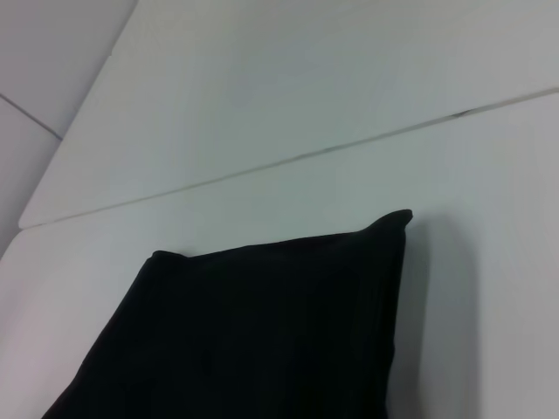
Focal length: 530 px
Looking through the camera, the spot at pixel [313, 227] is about 40 cm away.
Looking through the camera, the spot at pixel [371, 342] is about 30 cm away.
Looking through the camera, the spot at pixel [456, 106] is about 37 cm away.
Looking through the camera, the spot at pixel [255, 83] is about 58 cm away.
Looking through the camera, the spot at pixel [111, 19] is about 102 cm away.
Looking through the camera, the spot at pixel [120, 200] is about 64 cm away.
